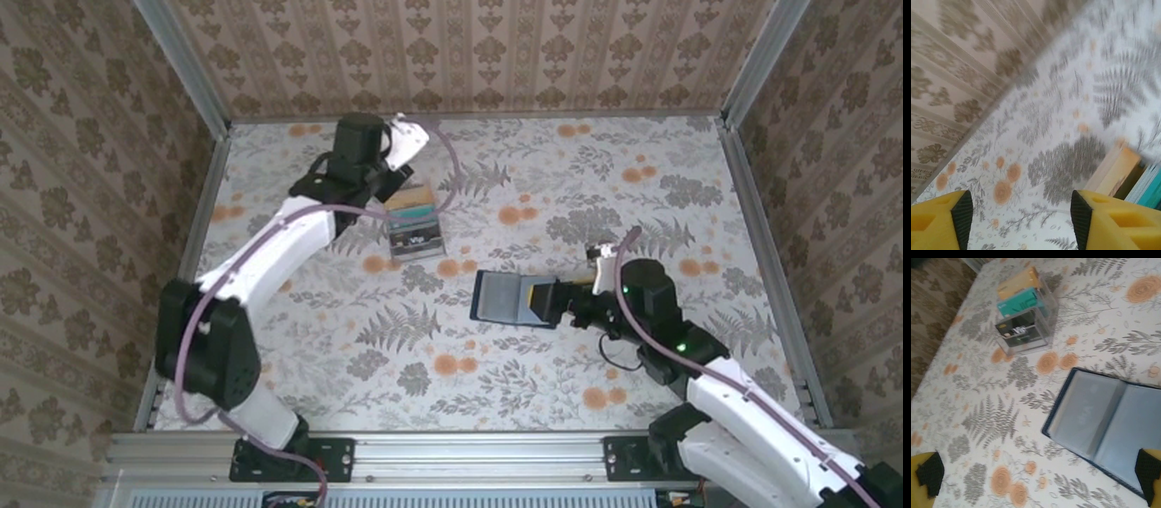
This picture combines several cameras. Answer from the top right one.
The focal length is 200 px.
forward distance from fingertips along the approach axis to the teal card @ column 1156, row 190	8 cm
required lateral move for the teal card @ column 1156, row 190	Right
